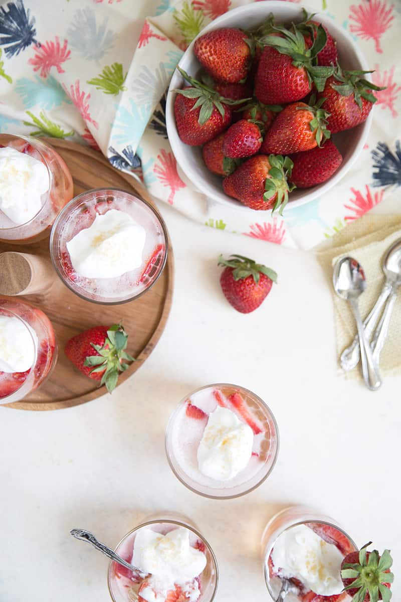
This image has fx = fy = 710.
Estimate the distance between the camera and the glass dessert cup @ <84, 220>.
0.540 m, roughly.
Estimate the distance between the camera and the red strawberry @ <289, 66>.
0.493 m, roughly.
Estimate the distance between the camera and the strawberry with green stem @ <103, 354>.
0.553 m, roughly.
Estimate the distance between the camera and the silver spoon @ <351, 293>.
0.599 m, roughly.
